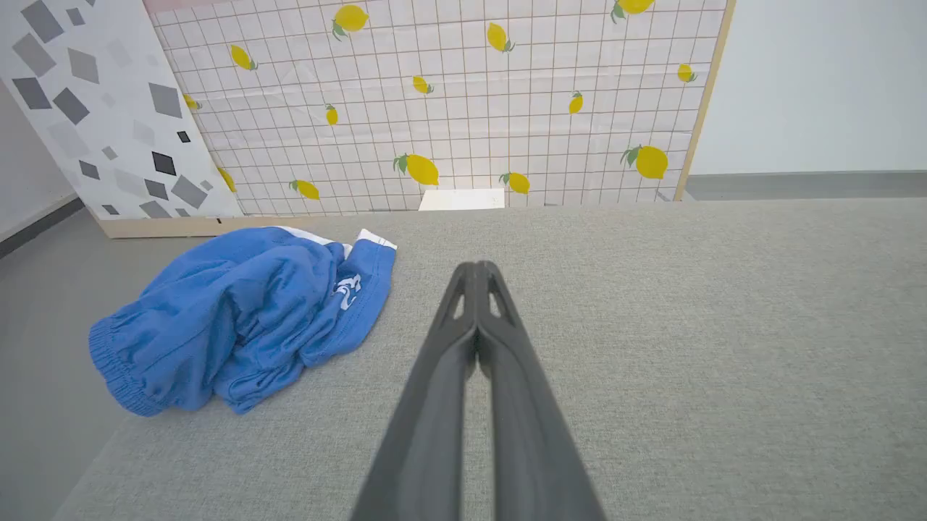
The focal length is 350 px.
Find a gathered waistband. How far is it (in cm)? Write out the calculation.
Pixel: (119, 365)
Endpoints: (93, 327), (149, 415)
Apparent size = √((149 − 93)² + (415 − 327)²) = 104 px
Real size ≈ 7.1 cm
Distance from the camera = focal length × real size / apparent size = 350 × 7.1 / 104 = 23.9 cm
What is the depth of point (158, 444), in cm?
23.7
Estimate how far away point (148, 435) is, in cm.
24.5
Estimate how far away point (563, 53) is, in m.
0.756
